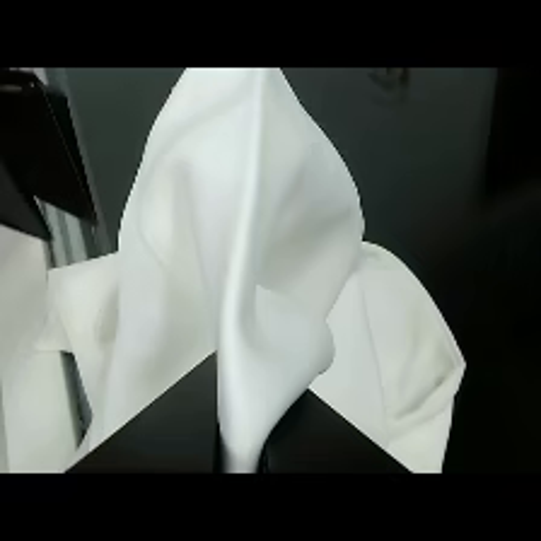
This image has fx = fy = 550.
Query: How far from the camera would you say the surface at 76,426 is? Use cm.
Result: 48.6 centimetres
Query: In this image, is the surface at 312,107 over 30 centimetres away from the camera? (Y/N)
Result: Y
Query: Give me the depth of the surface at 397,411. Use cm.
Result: 42.3 centimetres
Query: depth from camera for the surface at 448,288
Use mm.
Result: 460 millimetres
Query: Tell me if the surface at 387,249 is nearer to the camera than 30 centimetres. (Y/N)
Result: N
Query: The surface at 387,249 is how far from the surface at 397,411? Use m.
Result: 0.149 metres
